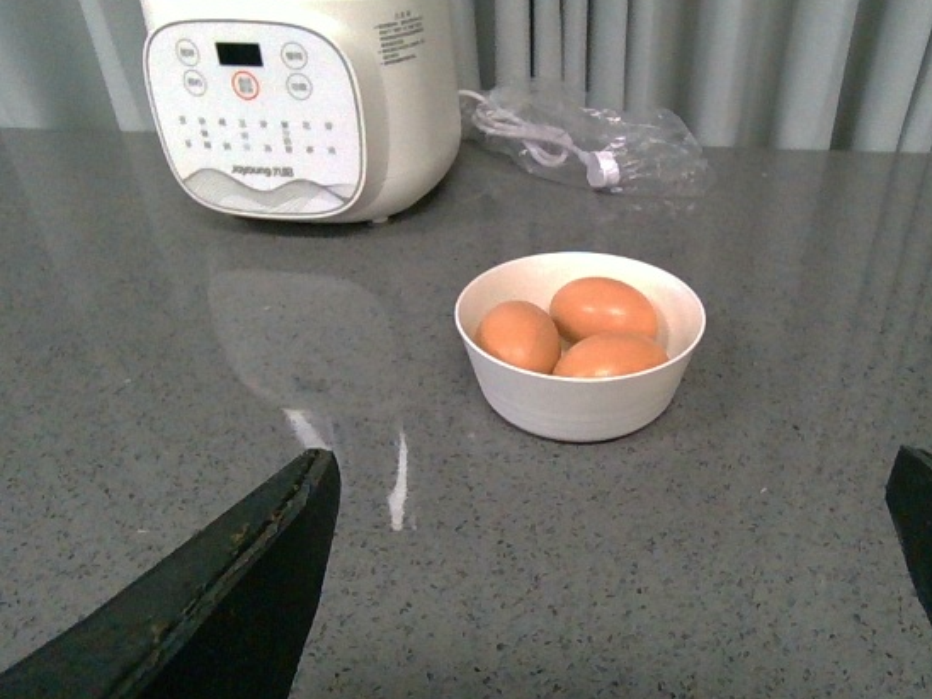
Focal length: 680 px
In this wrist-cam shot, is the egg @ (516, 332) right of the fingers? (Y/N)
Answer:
N
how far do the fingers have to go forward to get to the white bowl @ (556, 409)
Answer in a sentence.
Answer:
Projected onto the approach axis, the distance from the fingertips to the white bowl @ (556, 409) comes to 15.6 centimeters.
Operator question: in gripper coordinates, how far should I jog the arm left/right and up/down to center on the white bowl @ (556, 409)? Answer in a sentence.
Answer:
To center the white bowl @ (556, 409) on the tool axis, the gripper moves 0.4 centimeters left and 11.0 centimeters down.
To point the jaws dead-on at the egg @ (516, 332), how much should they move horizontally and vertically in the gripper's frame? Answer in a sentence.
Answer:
The alignment correction needed for the egg @ (516, 332) in the gripper's own frame is 2.2 centimeters left and 9.5 centimeters down.
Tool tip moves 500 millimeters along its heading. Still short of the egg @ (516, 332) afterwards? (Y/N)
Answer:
N
